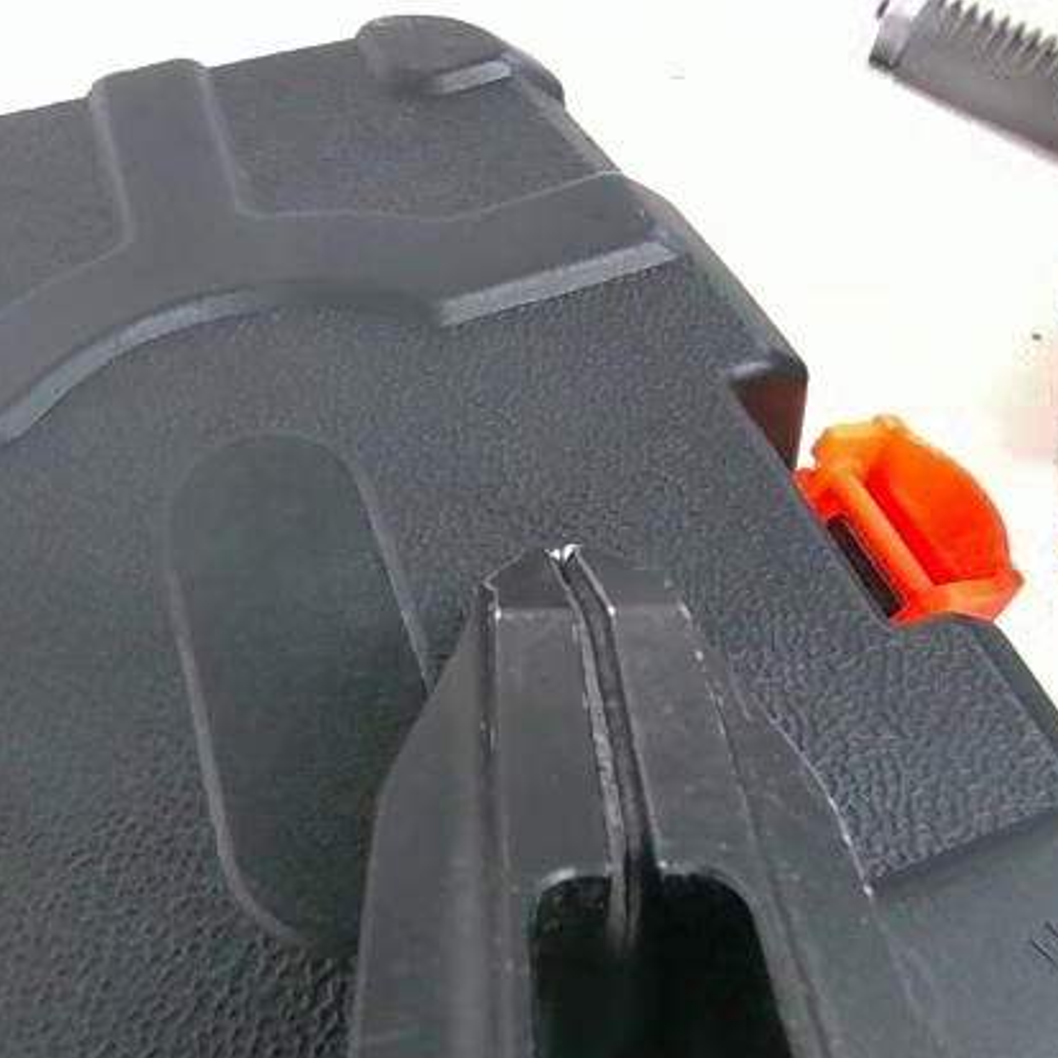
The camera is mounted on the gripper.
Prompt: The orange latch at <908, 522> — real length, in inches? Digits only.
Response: 1.0

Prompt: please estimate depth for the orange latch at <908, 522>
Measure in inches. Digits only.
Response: 4.3

